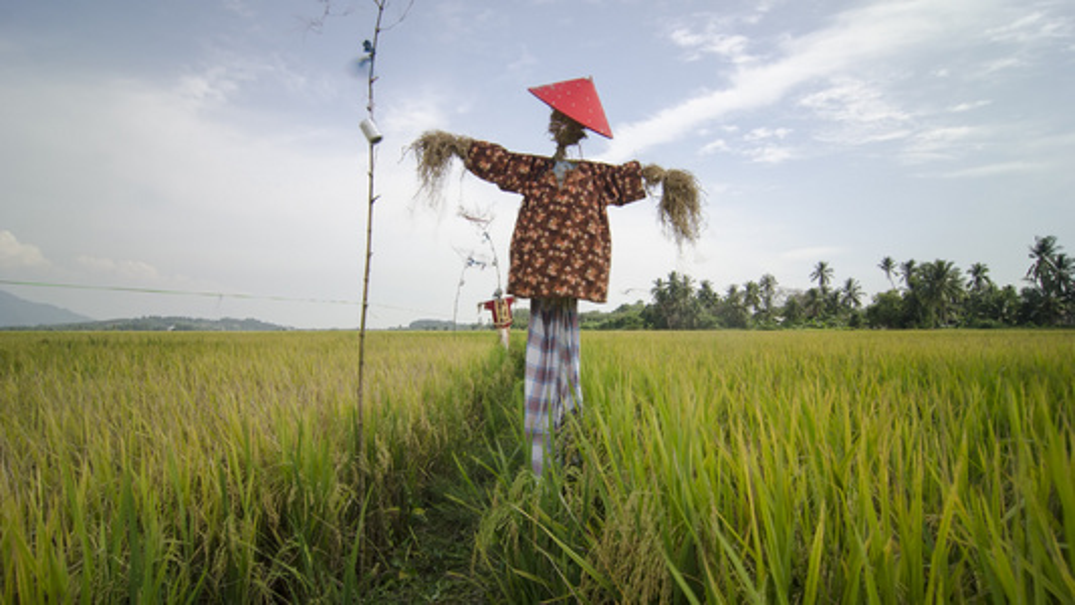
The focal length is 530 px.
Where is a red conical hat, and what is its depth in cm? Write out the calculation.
Pixel: (575, 103)
Edges: (533, 87), (612, 132)
Size in the image = sqrt((612 - 533)**2 + (132 - 87)**2) = 91 px
Real size ~ 38.7 cm
Depth = focal length * real size / size in the image = 530 * 38.7 / 91 = 225.4 cm
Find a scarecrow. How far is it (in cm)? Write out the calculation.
Pixel: (561, 236)
Edges: (541, 470), (561, 83)
Size in the image = sqrt((561 - 541)**2 + (470 - 83)**2) = 388 px
Real size ~ 164.3 cm
Depth = focal length * real size / size in the image = 530 * 164.3 / 388 = 224.4 cm
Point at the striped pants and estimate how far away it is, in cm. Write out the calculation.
Pixel: (551, 372)
Edges: (539, 474), (557, 299)
Size in the image = sqrt((557 - 539)**2 + (474 - 299)**2) = 176 px
Real size ~ 74.1 cm
Depth = focal length * real size / size in the image = 530 * 74.1 / 176 = 223.1 cm
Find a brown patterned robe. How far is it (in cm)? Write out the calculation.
Pixel: (559, 220)
Edges: (493, 144), (600, 301)
Size in the image = sqrt((600 - 493)**2 + (301 - 144)**2) = 190 px
Real size ~ 79.9 cm
Depth = focal length * real size / size in the image = 530 * 79.9 / 190 = 222.9 cm
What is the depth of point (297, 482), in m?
1.50
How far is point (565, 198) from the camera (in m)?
2.22
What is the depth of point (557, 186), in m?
2.26
